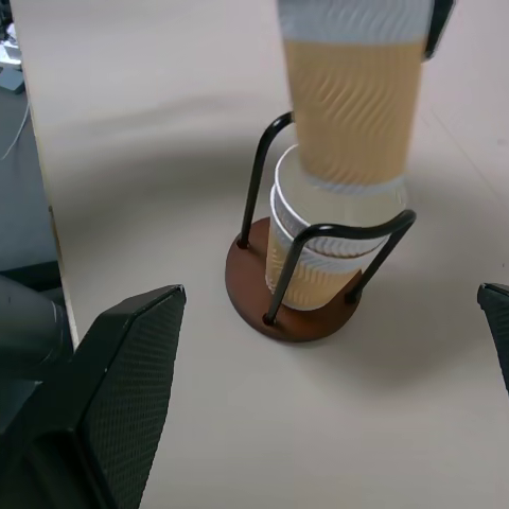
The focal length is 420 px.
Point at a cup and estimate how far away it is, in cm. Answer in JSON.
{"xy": [353, 52], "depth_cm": 14.5}
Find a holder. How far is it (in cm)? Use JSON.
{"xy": [259, 306], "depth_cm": 29.4}
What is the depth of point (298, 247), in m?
0.21
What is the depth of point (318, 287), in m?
0.25
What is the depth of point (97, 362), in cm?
6.5
